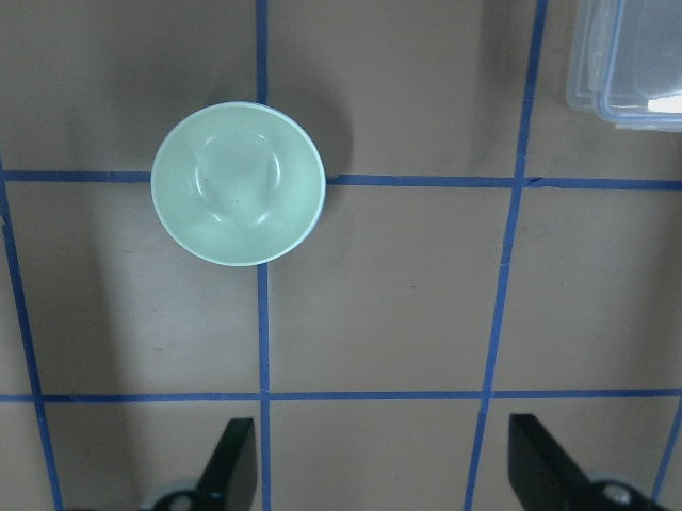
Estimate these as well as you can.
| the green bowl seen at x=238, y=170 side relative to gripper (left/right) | Left |
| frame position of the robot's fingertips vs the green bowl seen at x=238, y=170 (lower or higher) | Lower |
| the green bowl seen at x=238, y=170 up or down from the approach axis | Up |
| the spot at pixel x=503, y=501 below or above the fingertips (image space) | Below |
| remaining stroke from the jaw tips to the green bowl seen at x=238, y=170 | 12 inches |
